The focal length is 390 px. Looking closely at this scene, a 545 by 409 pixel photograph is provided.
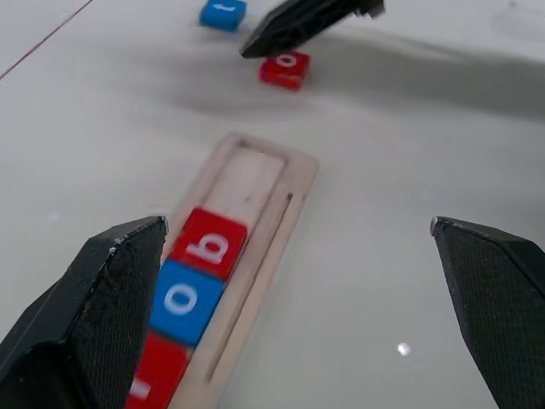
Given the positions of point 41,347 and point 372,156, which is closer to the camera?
point 41,347

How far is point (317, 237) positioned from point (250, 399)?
0.266 feet

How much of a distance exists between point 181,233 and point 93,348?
13.2 centimetres

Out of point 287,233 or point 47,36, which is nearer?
point 287,233

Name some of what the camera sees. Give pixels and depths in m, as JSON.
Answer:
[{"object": "blue block", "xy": [222, 12], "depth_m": 0.287}]

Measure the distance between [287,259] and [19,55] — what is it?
0.712 feet

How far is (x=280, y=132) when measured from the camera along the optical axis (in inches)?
9.22

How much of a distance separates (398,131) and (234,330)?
159 millimetres

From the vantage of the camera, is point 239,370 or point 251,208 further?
point 251,208

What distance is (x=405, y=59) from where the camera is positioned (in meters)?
0.288

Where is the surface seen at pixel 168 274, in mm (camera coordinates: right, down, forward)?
(-48, 32, 180)

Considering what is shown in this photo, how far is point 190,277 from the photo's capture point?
7.10 inches

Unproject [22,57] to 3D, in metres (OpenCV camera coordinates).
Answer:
(-0.162, -0.095, 0.245)

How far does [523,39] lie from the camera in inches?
12.99

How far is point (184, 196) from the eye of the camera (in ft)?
0.672

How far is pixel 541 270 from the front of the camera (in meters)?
0.069

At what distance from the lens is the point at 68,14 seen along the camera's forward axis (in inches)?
10.74

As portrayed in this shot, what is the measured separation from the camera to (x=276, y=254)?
0.188 m
